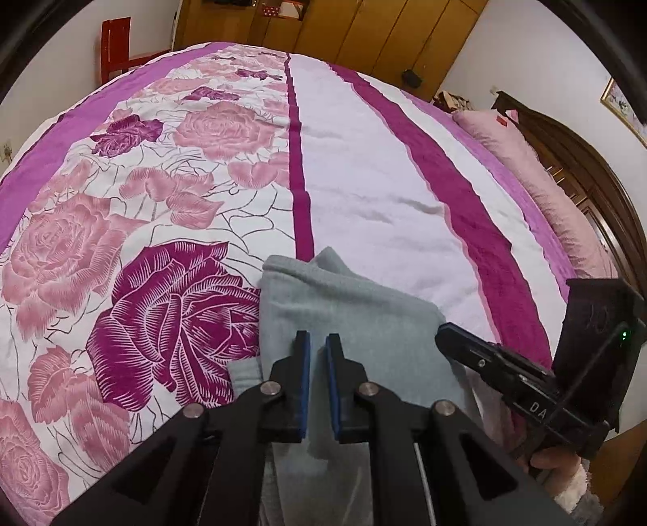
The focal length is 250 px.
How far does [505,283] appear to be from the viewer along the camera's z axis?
0.273 metres

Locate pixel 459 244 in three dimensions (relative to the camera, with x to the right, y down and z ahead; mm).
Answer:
(185, -40, 271)

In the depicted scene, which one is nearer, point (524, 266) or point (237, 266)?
point (237, 266)

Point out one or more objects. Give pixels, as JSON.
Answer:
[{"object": "dark wooden headboard", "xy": [586, 161]}, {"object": "red chair", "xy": [117, 48]}]

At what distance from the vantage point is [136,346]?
0.107 meters

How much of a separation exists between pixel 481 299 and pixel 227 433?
10.96 inches

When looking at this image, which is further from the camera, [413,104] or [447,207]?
[413,104]

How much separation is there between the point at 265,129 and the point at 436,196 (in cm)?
25.4

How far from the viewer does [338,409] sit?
0.226 feet

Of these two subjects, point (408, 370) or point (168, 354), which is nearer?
point (168, 354)

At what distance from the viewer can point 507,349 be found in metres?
0.122

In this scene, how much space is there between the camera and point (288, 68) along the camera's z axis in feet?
1.744

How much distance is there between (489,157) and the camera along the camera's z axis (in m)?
0.820

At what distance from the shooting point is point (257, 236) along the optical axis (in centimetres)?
17.5

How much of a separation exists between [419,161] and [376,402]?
0.435 m

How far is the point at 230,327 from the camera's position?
0.132m

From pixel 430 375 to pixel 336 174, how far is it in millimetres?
217

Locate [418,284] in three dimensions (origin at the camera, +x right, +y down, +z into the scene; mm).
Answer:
(94, 7, 205)
